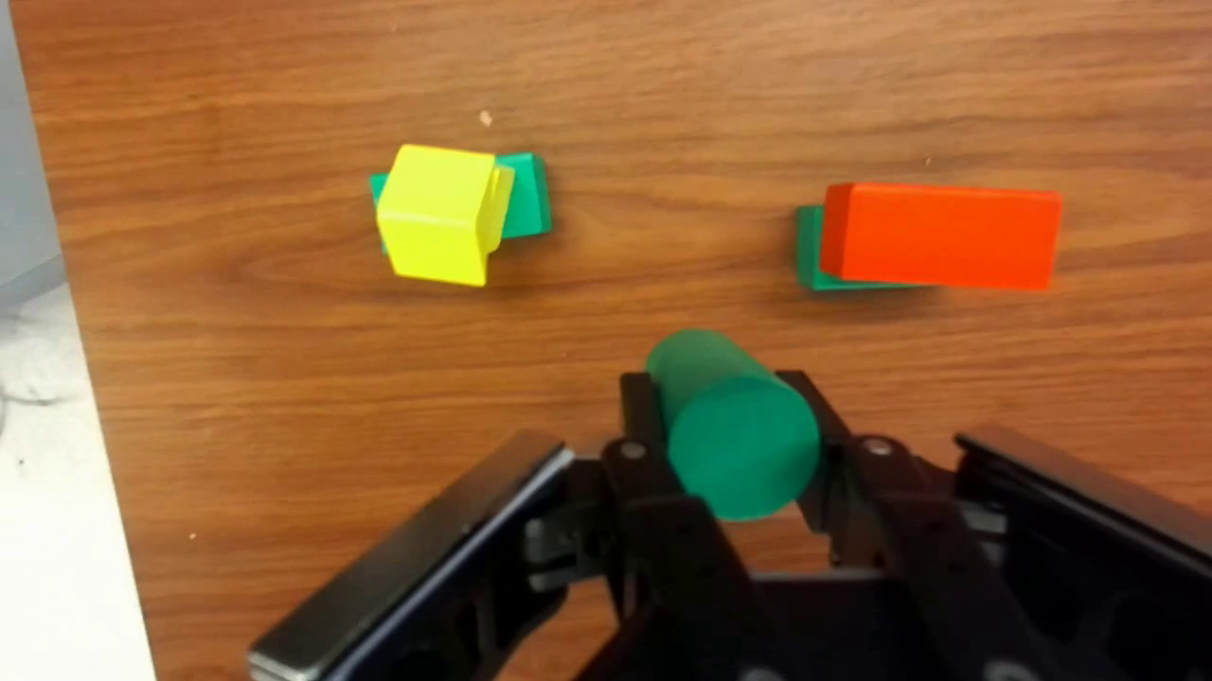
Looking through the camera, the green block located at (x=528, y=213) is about 9.9 inches away.
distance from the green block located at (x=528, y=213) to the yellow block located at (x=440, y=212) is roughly 2.0 inches
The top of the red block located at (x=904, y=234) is 2.5 inches above the tabletop.
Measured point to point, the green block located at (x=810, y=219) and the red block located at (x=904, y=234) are 1.9 inches apart.
